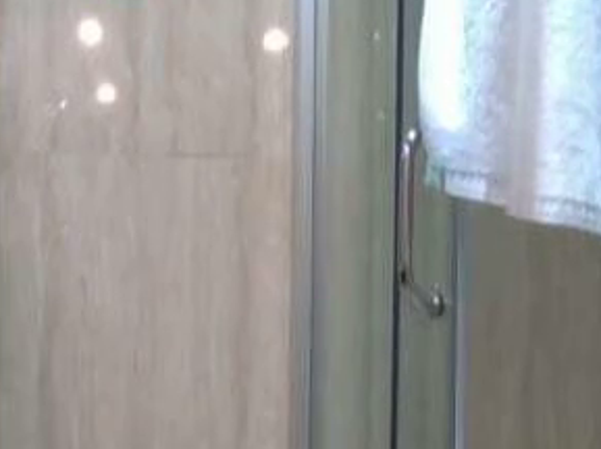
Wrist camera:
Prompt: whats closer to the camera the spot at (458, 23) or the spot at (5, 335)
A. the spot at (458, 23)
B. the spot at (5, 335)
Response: A.

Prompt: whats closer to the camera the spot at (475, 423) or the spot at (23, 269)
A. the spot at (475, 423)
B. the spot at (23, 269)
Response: B.

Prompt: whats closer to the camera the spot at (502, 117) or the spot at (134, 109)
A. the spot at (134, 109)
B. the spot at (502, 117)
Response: B.

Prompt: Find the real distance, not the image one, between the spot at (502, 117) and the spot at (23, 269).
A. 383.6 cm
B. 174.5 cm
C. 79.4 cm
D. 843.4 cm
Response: C.

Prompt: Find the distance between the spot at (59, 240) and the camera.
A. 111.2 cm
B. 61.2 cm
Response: A.

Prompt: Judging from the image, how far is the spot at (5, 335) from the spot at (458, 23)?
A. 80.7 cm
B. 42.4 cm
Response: A.

